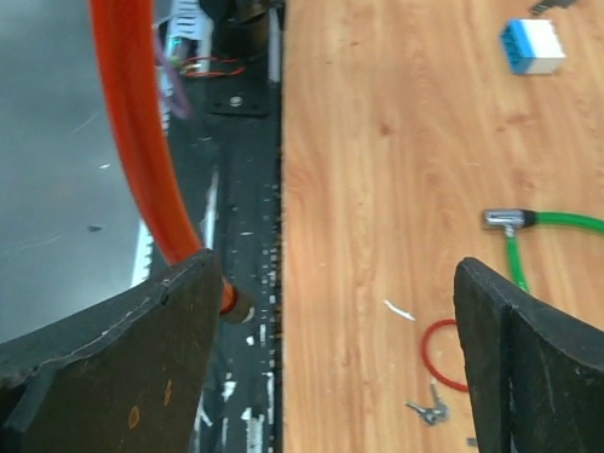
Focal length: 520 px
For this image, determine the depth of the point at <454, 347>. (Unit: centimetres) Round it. I'd estimate 49 centimetres.
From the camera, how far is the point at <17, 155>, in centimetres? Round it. It's about 54 centimetres away.
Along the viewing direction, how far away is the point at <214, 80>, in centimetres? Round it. 59 centimetres, roughly.
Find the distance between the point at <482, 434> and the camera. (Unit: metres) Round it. Roughly 0.12 metres.
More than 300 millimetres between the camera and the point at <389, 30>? yes
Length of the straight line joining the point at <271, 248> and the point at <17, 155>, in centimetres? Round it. Around 27 centimetres, point to point.
